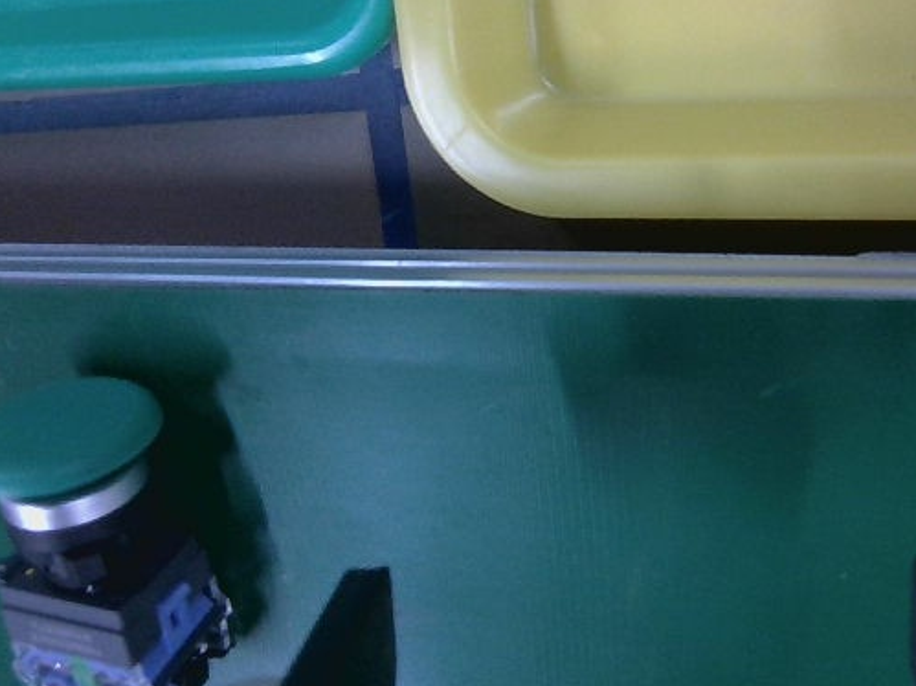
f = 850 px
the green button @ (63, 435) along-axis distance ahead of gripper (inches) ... 1
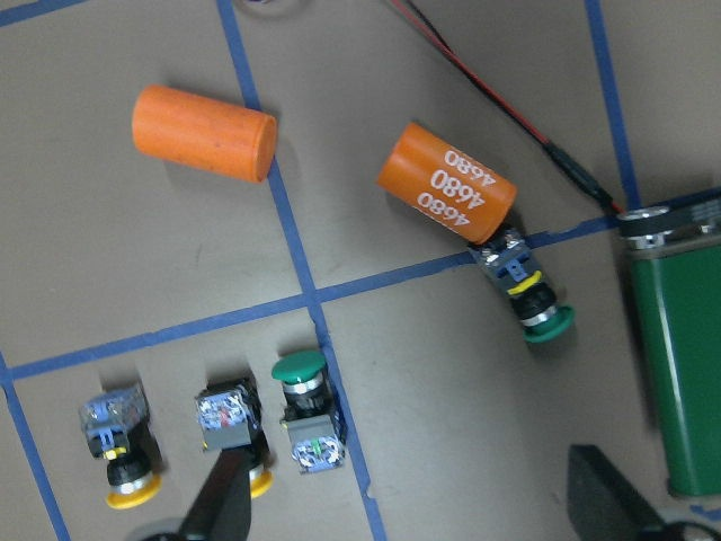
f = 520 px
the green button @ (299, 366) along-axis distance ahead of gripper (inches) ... 8
